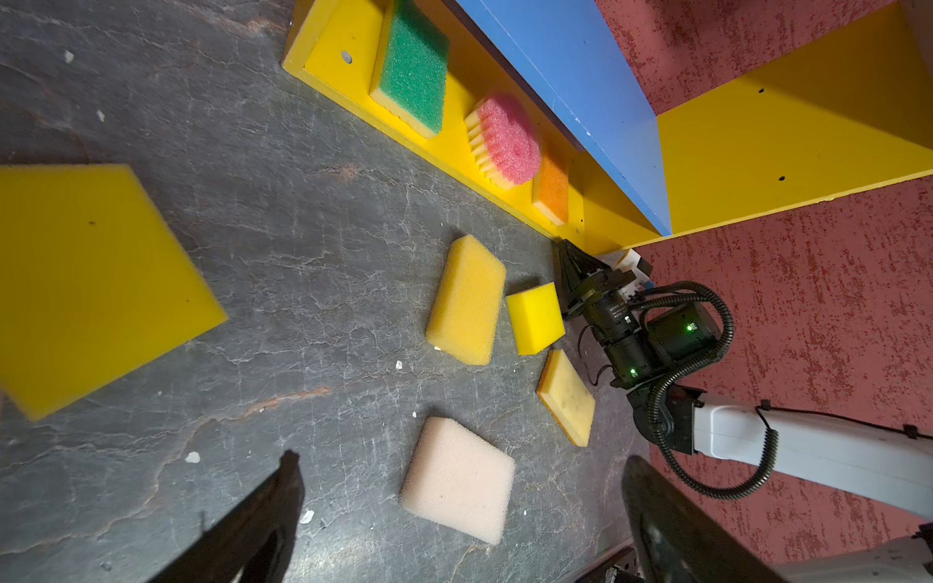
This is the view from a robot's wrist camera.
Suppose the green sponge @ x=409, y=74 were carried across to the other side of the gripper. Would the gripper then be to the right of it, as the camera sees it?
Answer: No.
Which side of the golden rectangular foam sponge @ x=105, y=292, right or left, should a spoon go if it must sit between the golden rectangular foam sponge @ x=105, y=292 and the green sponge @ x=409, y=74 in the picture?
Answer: Right.
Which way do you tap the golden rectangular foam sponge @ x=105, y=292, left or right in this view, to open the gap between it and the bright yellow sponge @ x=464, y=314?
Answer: Left.
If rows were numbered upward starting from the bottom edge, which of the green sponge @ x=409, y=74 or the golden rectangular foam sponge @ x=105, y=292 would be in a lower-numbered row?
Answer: The golden rectangular foam sponge.
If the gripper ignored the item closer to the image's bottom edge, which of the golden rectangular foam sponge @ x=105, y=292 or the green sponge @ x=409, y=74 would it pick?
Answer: The green sponge.
